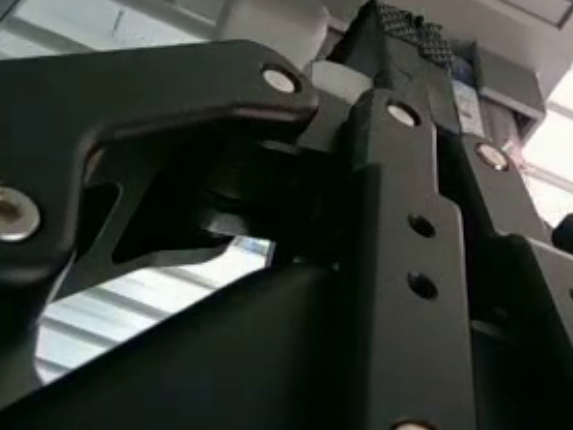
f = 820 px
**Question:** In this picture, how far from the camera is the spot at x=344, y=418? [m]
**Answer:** About 0.068 m

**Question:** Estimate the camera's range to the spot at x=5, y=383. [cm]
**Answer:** About 7.3 cm

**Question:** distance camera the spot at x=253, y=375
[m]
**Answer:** About 0.076 m

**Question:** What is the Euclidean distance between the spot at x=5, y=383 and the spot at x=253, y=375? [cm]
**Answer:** About 2.1 cm

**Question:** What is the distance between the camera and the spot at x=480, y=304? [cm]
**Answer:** About 10.6 cm

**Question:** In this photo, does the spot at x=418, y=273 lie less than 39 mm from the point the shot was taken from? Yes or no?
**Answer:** No

